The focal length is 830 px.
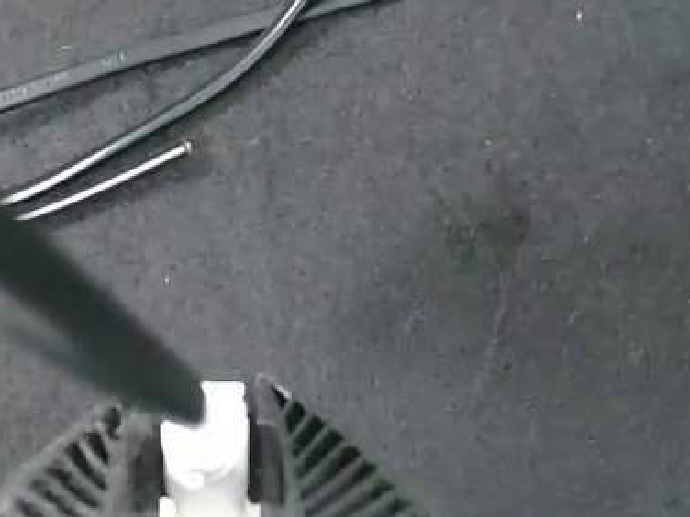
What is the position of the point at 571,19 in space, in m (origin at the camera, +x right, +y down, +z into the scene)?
(0.049, -0.052, 0.191)

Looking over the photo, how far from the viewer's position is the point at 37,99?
0.199 metres

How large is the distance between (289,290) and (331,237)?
1.5 cm

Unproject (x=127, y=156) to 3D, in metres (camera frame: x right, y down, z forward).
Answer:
(-0.051, -0.024, 0.194)

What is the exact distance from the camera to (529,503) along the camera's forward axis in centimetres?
17.3

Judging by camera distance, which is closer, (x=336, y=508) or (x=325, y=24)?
(x=336, y=508)

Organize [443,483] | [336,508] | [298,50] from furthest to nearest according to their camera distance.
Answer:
1. [298,50]
2. [443,483]
3. [336,508]

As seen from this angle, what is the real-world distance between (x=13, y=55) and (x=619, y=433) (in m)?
0.164

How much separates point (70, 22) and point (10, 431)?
0.328ft

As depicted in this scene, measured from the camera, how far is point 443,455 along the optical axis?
176 millimetres

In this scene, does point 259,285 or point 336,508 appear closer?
point 336,508

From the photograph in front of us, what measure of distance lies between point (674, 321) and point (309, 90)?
0.092 meters

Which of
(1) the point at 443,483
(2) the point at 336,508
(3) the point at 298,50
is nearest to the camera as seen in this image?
(2) the point at 336,508

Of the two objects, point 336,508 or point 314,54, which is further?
point 314,54

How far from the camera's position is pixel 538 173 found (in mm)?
185

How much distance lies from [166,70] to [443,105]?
66 millimetres

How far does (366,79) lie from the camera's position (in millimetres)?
193

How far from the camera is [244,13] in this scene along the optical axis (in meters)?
0.199

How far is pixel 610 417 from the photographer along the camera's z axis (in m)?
0.174

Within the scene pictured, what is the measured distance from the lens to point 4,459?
18.5cm

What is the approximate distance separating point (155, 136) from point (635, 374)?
4.64 inches

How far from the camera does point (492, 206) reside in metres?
0.185

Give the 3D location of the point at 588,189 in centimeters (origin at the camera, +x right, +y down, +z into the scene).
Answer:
(5.1, -1.4, 18.3)
